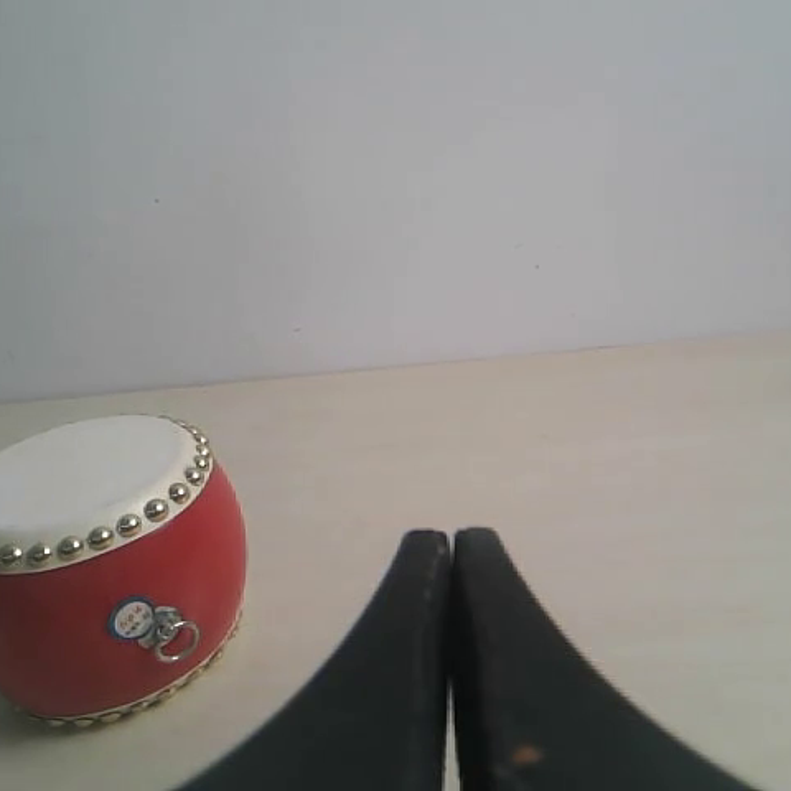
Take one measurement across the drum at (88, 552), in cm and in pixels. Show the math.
Actual span ~ 14.2 cm
Edges: (42, 434), (148, 705)
Span in the image = sqrt((148 - 42)**2 + (705 - 434)**2) = 291 px
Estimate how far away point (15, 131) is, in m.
0.62
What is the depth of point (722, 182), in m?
0.65
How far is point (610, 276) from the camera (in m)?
0.68
